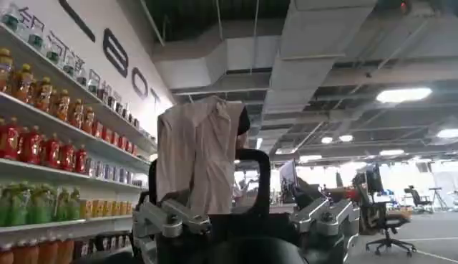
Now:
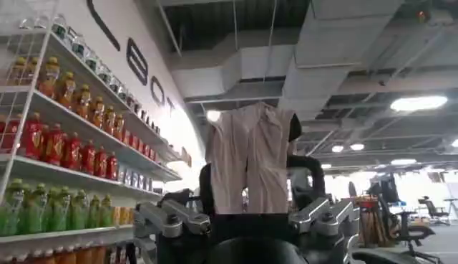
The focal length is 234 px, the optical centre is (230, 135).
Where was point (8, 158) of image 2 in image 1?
out of view
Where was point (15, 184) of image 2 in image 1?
out of view
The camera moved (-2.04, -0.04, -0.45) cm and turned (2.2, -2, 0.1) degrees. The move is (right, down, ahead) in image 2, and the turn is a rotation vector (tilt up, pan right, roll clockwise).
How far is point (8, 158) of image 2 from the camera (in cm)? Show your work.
In image 1: out of view, so can't triangulate
Depth by eye ≈ 74.6 cm
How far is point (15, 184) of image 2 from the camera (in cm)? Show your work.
In image 1: out of view, so can't triangulate
Depth by eye ≈ 81.6 cm
